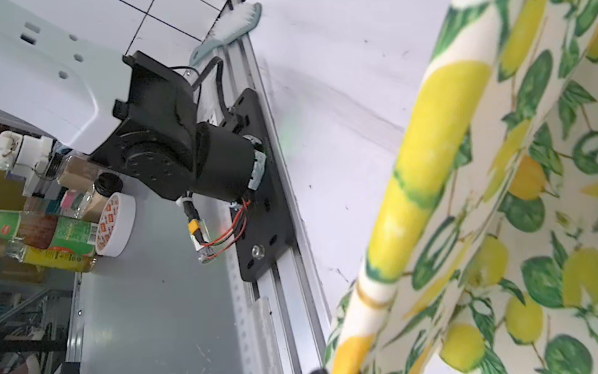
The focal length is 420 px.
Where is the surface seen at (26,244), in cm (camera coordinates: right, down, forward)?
(-40.4, 7.7, 66.6)

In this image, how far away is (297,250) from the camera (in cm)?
34.9

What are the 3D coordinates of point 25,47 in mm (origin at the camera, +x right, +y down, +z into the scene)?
(-168, -82, 266)

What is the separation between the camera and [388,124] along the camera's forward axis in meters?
0.299

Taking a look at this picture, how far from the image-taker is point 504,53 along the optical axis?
6.7cm

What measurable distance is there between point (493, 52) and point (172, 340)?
46.6 centimetres

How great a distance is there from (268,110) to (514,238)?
292mm

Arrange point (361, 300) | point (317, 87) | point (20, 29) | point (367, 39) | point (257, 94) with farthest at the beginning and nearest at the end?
point (257, 94)
point (317, 87)
point (367, 39)
point (20, 29)
point (361, 300)

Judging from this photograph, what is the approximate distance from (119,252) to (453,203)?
0.655m

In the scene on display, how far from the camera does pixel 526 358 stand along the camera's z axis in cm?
19.0

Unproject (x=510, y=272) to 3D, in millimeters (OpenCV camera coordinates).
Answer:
(106, 40, 201)

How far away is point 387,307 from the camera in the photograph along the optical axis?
0.256ft

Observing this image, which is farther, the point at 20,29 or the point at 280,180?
the point at 280,180

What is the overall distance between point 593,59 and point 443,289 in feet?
0.466

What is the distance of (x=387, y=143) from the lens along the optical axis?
296mm

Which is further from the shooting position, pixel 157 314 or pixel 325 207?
pixel 157 314

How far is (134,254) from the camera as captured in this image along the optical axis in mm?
619

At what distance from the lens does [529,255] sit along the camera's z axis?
19.6cm

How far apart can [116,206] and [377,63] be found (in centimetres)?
49.5

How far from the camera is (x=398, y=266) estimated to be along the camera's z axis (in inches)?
2.92

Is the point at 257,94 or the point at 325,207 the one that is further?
the point at 257,94

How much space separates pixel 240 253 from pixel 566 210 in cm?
27.8

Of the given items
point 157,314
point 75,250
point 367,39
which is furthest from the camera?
point 75,250
